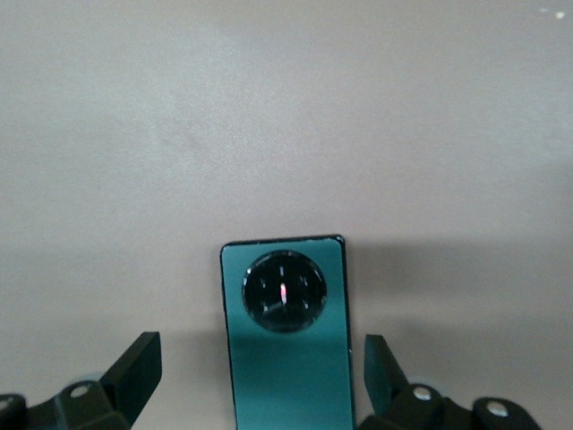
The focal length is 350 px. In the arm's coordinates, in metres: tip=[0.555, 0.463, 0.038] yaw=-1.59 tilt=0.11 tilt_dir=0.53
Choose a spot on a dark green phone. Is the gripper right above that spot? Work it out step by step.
Dark green phone: pixel (286, 357)
Going straight down, the gripper lands at: (272, 321)
Error right in the picture ≈ 0.007 m
Error up in the picture ≈ -0.024 m
Picture right, in the arm's axes = (cos(yaw), sin(yaw)) = (cos(-1.59), sin(-1.59)) = (-0.019, -1.000)
Picture up, in the arm's axes = (-sin(yaw), cos(yaw)) = (1.000, -0.019)
Move = error right · picture right + error up · picture up = 0.007 · (-0.019, -1.000) + (-0.024) · (1.000, -0.019) = (-0.024, -0.007) m
Goal = tip + move = (0.555, 0.463) + (-0.024, -0.007) = (0.531, 0.456) m
Length of the move = √((-0.024)² + (-0.007)²) = 0.025 m
Lined up (within 0.02 m)? 0.025 ≥ 0.02, so no
